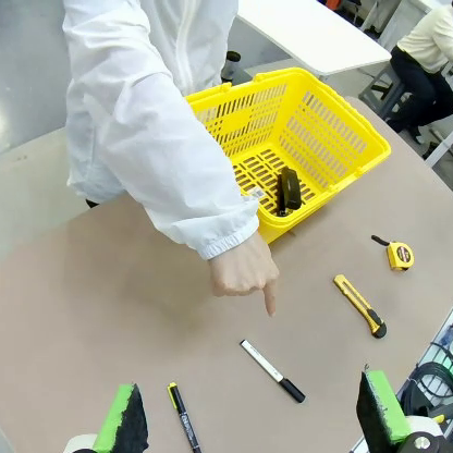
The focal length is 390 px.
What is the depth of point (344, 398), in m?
0.619
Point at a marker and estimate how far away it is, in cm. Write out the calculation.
Location: (286, 386)
Opposite edges: (241, 341), (303, 400)
Size in pixels = sqrt((303 - 241)^2 + (400 - 341)^2) = 86 px
Physical size: about 13.7 cm
Depth = focal length * physical size / size in pixels = 390 * 13.7 / 86 = 62.1 cm
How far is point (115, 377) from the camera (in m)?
0.541
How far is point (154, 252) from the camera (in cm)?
65.2
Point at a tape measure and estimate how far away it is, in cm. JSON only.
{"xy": [401, 256], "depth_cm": 78.1}
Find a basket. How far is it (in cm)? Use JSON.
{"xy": [272, 122], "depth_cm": 78.8}
